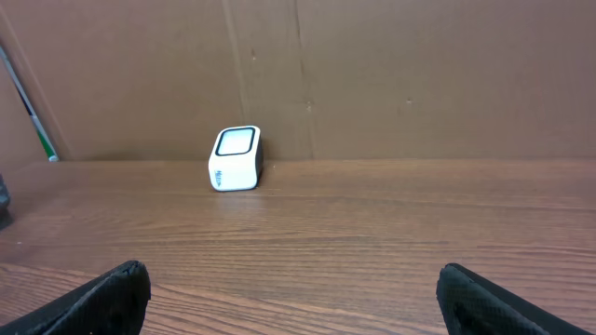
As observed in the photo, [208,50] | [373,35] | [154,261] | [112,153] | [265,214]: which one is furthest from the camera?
[112,153]

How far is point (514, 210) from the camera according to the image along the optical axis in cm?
41.2

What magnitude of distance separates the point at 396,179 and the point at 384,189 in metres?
0.045

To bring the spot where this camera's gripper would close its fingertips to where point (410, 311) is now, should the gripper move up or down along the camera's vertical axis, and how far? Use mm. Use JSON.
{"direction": "down", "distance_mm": 106}

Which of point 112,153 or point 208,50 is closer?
point 208,50

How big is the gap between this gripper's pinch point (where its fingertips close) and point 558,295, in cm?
32.9

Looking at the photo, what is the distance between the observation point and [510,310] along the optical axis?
6.4 cm

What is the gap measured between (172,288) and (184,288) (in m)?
0.016

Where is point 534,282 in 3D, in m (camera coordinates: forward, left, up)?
(0.303, -0.242, -0.118)

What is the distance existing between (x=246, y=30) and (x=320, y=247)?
1.443 feet

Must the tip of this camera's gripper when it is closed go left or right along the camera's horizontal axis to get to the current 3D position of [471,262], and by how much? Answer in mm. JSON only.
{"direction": "right", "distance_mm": 198}

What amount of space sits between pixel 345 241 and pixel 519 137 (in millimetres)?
390

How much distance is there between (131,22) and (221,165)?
1.297ft

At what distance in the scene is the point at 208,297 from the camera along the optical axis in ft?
1.117

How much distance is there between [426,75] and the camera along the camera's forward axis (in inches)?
21.01

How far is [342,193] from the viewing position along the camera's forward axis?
20.31 inches

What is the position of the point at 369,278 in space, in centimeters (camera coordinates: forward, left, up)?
(33.5, -8.2, -12.5)

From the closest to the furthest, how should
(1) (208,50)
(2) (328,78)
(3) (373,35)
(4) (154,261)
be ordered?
1. (4) (154,261)
2. (3) (373,35)
3. (2) (328,78)
4. (1) (208,50)

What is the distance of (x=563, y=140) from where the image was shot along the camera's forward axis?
0.519 m

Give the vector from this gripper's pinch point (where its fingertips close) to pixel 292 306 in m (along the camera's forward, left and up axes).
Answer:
(0.219, 0.002, -0.112)

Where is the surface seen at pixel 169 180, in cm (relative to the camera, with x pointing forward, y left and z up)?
(65.6, 27.3, -3.2)

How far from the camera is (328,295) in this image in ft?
1.057

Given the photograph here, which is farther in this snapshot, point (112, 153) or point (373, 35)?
point (112, 153)

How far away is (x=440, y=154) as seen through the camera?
586 millimetres

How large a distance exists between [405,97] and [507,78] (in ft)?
0.537

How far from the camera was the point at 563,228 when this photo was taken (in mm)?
368
